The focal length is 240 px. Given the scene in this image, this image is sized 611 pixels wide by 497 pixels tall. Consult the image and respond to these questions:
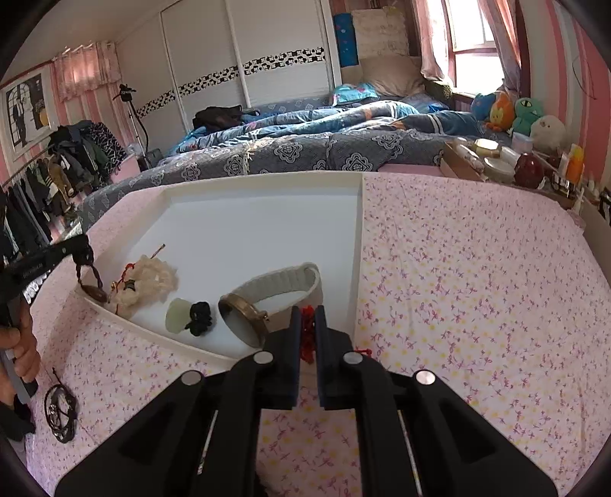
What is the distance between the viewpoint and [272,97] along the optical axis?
2175 millimetres

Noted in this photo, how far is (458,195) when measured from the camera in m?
0.273

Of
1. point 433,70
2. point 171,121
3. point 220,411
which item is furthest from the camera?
point 171,121

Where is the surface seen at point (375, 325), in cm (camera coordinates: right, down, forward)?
(5.2, 5.5, 16.4)

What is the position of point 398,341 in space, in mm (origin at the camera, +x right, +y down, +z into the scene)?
(66, 65, 151)

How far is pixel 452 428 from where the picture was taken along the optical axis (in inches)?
1.77

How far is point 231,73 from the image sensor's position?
6.623ft

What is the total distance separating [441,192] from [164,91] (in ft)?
11.330

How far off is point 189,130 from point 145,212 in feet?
9.846

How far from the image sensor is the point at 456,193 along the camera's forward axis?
0.278 meters

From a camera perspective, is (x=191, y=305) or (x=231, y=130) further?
(x=231, y=130)

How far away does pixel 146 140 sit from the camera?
2.325 meters

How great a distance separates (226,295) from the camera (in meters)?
0.150

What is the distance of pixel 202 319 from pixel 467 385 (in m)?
0.204

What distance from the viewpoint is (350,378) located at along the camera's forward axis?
7.4 centimetres

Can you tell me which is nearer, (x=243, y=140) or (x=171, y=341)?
(x=171, y=341)

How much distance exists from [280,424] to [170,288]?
169 millimetres

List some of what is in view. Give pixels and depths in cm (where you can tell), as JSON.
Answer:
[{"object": "white tray", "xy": [359, 229], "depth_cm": 23.3}, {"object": "red cord", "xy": [307, 332]}, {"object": "watch", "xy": [267, 294], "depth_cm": 19.3}]
